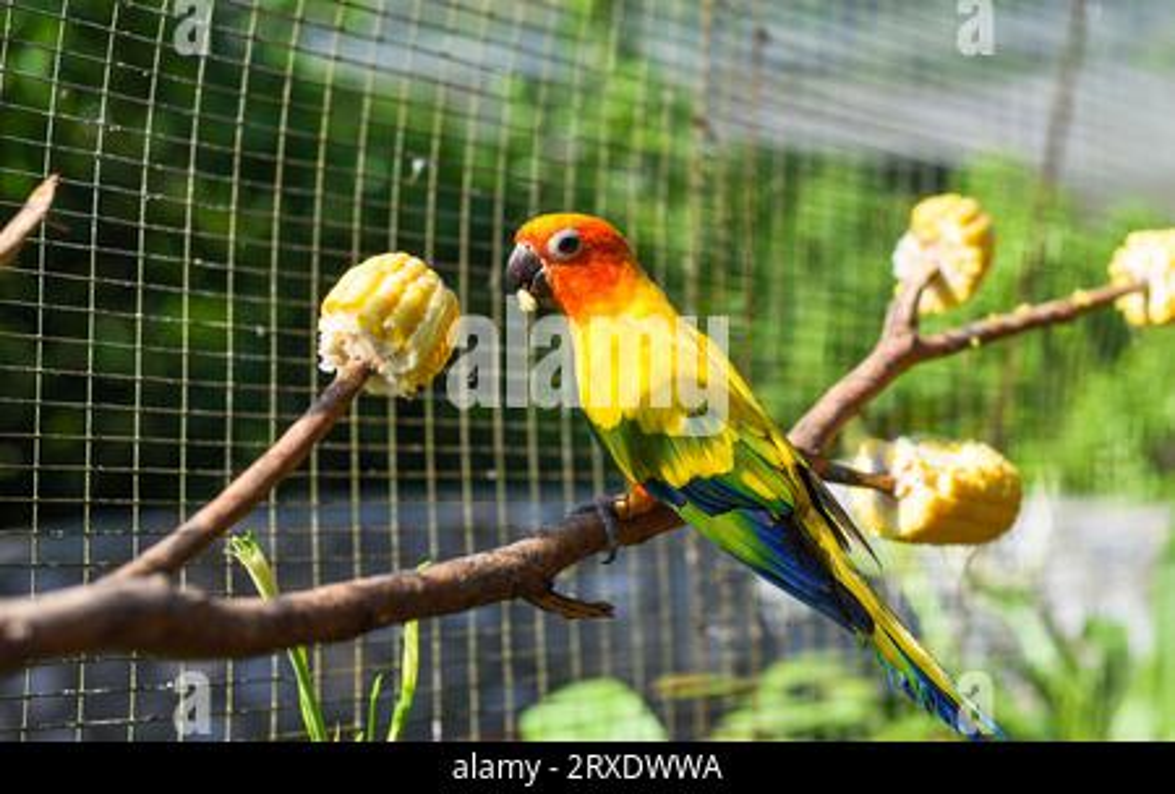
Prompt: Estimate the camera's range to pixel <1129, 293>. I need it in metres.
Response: It's about 0.98 metres away.

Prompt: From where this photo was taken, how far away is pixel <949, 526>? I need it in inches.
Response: Looks like 35 inches.

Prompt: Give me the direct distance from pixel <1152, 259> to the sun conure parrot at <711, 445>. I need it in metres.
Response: They're about 0.26 metres apart.

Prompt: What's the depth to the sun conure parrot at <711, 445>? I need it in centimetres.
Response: 84 centimetres from the camera.

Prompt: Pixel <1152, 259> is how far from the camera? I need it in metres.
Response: It's about 0.97 metres away.

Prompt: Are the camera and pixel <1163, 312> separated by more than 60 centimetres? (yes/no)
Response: yes

